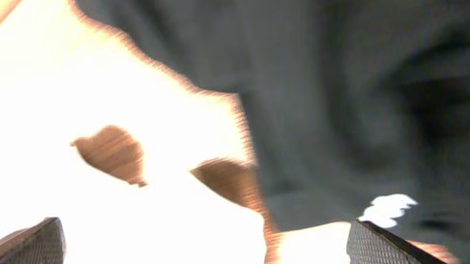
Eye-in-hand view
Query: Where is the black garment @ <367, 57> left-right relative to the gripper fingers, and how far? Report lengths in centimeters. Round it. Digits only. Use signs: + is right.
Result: +6
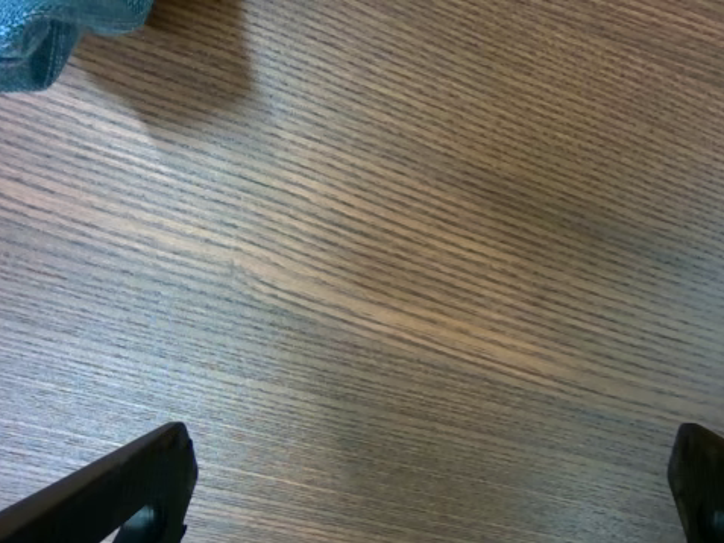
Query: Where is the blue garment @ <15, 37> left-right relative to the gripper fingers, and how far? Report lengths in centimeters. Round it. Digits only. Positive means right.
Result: -7
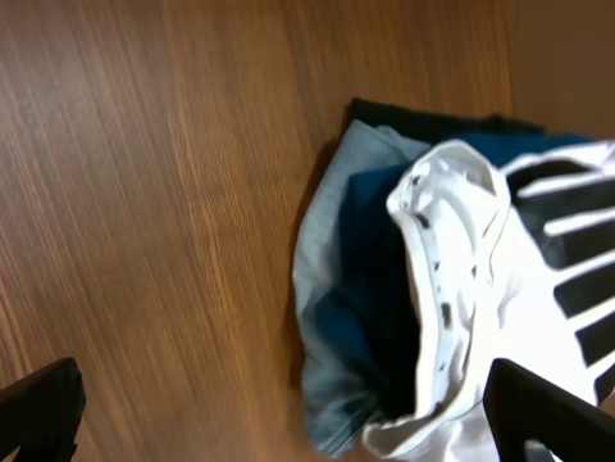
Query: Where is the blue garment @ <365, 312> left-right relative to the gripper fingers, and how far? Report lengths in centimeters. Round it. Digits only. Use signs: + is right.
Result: +5
